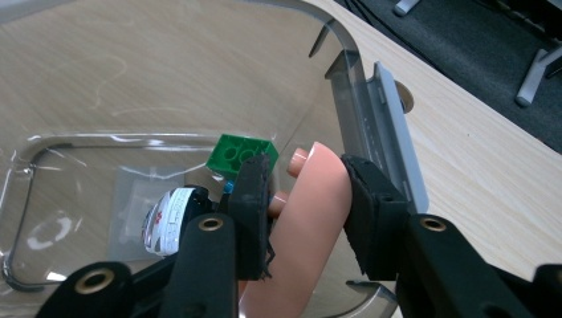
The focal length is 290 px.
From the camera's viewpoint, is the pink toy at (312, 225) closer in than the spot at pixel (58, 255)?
Yes.
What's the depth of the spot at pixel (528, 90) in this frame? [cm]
About 141 centimetres from the camera.
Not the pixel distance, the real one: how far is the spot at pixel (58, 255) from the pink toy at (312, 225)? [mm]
Straight line: 196 millimetres.
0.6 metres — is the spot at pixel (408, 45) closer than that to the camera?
No.
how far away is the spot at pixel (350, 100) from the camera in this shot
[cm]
Looks like 14 centimetres.
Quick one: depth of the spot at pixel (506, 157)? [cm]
33 centimetres or so.
